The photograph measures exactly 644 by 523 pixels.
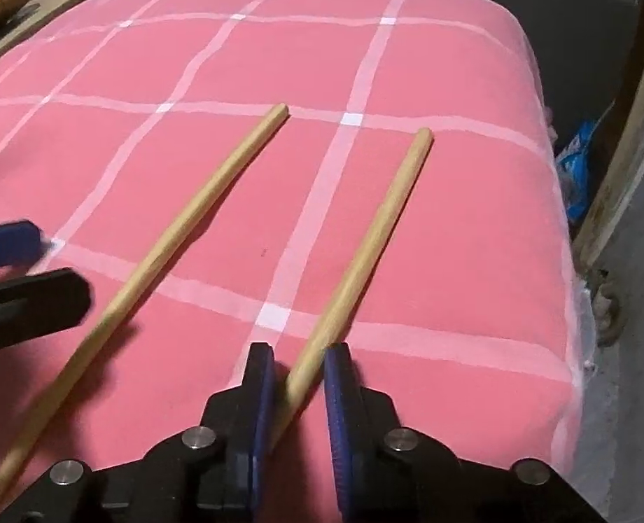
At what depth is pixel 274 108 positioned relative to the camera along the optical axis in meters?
0.20

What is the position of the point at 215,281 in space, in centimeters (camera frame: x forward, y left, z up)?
(15.0, 3.8, -0.7)

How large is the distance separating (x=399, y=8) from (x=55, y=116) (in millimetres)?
241

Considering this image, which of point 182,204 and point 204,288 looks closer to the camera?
point 204,288

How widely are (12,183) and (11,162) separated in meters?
0.02

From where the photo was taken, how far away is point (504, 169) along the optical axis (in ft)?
0.55

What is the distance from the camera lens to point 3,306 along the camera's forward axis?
0.10 metres

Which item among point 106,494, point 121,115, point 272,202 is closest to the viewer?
point 106,494

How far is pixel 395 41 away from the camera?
0.749ft

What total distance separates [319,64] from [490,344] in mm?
173

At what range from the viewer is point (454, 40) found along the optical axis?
8.90 inches

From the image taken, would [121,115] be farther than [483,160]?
Yes

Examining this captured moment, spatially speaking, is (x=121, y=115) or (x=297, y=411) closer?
(x=297, y=411)

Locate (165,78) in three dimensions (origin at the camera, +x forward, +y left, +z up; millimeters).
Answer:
(235, 95, 113)

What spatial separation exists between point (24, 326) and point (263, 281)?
0.265ft

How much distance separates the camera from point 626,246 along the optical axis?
2.726ft

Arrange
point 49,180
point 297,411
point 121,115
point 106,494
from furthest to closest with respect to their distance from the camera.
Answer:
point 121,115, point 49,180, point 297,411, point 106,494

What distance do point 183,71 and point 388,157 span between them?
149 millimetres

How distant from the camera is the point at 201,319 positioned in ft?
0.46

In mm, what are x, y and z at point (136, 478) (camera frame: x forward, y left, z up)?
(65, 33, -40)

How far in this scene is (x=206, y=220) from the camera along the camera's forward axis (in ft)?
0.55

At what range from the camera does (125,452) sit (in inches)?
4.45

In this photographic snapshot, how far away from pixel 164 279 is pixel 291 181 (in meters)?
0.06
